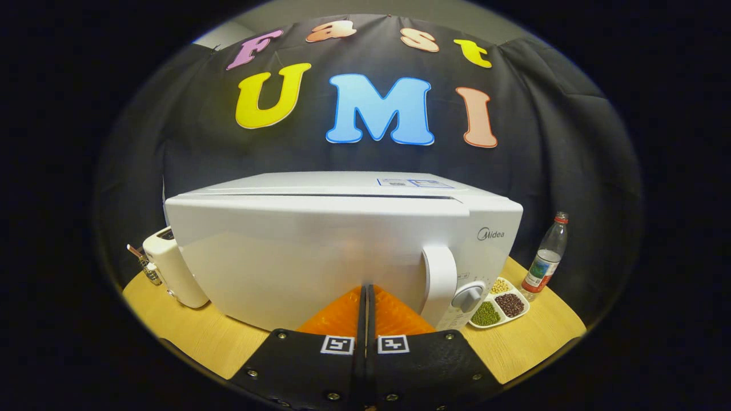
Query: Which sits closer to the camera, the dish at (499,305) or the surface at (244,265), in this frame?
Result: The surface at (244,265).
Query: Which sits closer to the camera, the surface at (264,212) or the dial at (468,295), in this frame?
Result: The surface at (264,212).
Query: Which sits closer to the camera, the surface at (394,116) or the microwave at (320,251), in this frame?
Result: The microwave at (320,251).
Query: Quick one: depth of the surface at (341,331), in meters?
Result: ~0.081 m.
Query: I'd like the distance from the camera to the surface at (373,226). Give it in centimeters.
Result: ~12.3 cm.
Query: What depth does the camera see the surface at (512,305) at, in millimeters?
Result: ~229 mm.
